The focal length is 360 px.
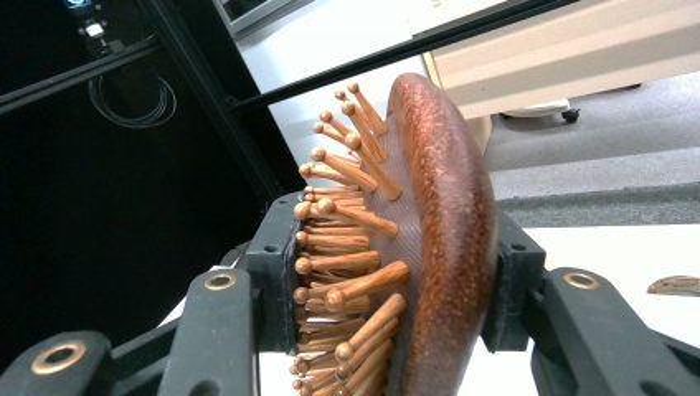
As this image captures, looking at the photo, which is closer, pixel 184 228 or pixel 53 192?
pixel 53 192

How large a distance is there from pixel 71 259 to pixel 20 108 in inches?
17.97

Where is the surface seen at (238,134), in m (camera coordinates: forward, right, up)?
(1.403, -0.432, 0.247)

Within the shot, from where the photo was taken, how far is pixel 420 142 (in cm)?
7.5

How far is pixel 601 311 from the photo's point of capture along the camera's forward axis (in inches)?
2.49

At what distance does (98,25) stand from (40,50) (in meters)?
0.18

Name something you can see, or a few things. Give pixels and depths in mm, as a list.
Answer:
- hairbrush (446,240): 63 mm

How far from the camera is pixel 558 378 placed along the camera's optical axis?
0.07 metres

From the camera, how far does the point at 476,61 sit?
1.19 m

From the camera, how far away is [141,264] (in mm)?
1251

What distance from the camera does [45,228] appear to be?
1.05 m

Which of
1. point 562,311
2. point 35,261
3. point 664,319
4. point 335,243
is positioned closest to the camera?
point 562,311

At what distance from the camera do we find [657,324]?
0.772 ft

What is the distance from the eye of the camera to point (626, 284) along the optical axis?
0.938 feet

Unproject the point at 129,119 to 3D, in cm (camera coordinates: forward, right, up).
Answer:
(124.6, -76.7, 27.3)

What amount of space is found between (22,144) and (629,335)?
137.7cm

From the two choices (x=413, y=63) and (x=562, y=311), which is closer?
(x=562, y=311)

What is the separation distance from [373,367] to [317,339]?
1.6 centimetres
